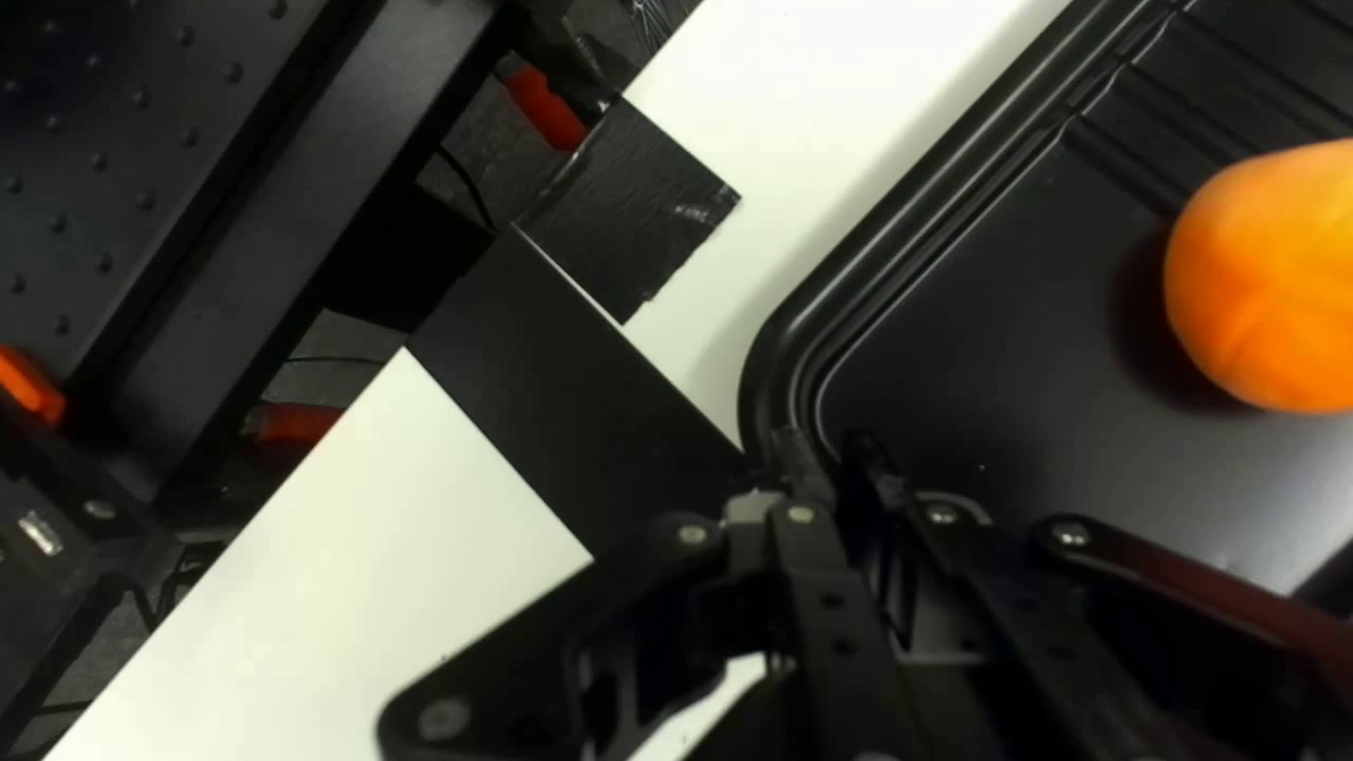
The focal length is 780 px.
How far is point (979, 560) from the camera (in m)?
0.11
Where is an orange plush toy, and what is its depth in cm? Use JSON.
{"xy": [1275, 281], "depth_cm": 15.1}
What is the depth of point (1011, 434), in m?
0.19
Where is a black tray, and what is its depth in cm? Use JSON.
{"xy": [951, 349], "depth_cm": 19.8}
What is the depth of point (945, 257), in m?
0.20
